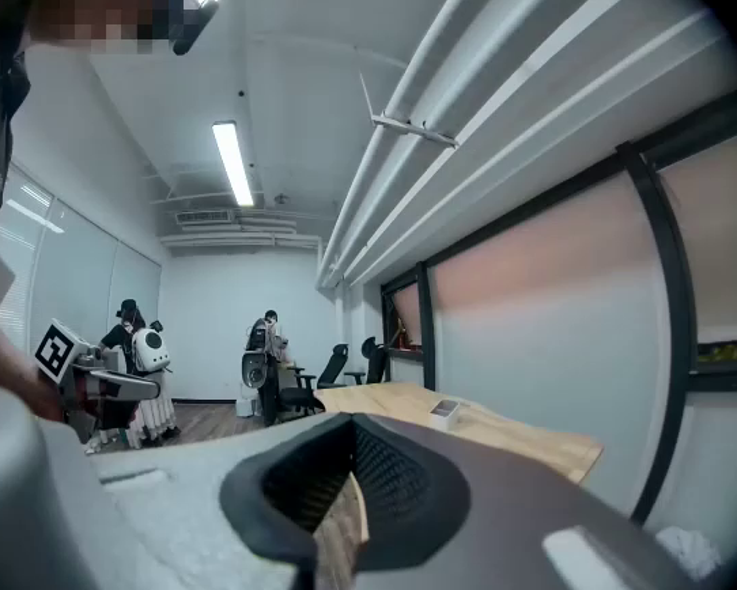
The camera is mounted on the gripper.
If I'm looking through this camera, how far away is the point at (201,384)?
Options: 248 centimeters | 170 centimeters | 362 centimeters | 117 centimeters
248 centimeters
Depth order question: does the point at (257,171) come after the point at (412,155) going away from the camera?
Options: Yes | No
Yes
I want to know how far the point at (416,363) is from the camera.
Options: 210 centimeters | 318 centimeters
210 centimeters
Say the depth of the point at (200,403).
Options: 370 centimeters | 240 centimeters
240 centimeters
